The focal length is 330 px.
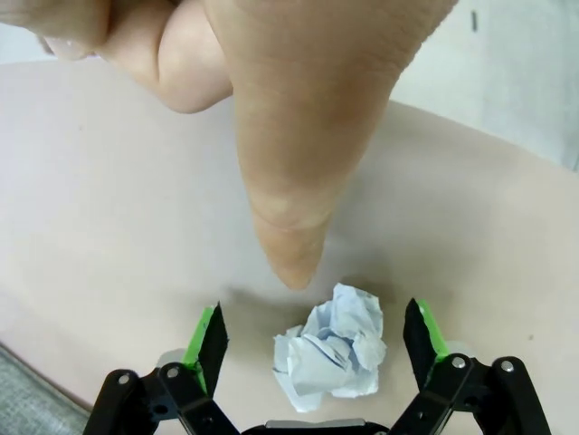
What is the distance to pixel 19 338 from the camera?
0.188 metres

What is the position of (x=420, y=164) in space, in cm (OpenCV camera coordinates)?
(5.7, -2.6, 13.9)

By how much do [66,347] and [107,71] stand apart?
0.595ft

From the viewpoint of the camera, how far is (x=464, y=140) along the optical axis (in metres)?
0.134

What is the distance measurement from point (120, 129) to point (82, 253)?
2.99 inches

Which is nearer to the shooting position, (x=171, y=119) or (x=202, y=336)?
(x=202, y=336)

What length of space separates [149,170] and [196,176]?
27 mm

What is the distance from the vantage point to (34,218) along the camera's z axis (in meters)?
0.172

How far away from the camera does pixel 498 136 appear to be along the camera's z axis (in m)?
0.147

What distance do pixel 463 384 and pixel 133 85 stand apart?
200 millimetres

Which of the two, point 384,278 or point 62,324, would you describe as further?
point 62,324

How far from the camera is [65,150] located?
0.536 feet

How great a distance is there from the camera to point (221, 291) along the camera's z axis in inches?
6.16

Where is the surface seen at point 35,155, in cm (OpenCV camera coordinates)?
(-17.1, -4.5, 16.8)

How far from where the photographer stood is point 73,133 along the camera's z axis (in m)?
0.161

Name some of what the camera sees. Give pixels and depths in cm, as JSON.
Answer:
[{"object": "worktop", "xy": [109, 227], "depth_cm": 16.3}, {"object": "crumpled white paper wad", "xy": [330, 354], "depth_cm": 12.4}]

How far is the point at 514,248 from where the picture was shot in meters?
0.136

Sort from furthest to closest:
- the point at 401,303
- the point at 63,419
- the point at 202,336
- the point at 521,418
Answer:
the point at 63,419 > the point at 401,303 > the point at 202,336 > the point at 521,418
